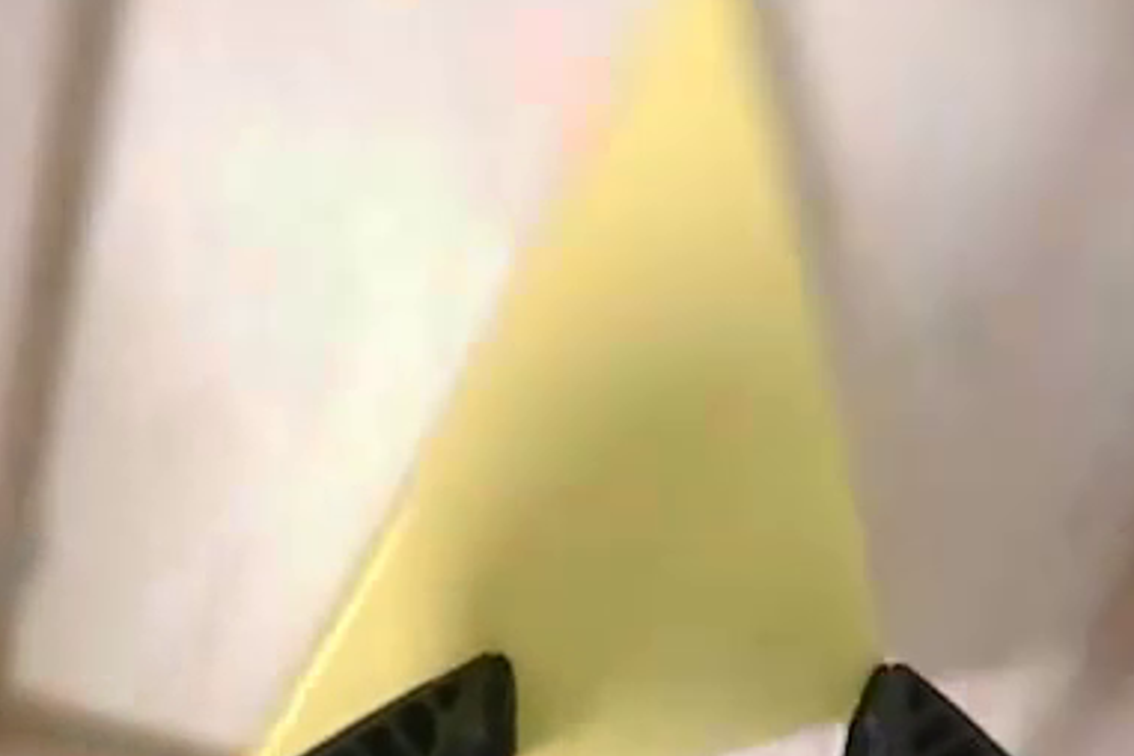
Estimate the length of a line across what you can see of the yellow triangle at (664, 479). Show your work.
Actual size ≈ 4.3 cm
Opposite edges: (463, 369), (870, 593)
Size in the image = sqrt((870 - 463)^2 + (593 - 369)^2) = 465 px
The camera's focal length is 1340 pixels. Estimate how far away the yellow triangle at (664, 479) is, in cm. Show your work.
Distance from the camera = focal length * actual size / size in the image = 1340 * 4.3 / 465 = 12.4 cm
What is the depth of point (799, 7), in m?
0.105
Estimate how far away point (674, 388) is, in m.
0.116
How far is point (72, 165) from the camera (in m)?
0.109
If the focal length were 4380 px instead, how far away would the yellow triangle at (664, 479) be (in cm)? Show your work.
Distance from the camera = focal length * actual size / size in the image = 4380 * 4.3 / 465 = 40.5 cm
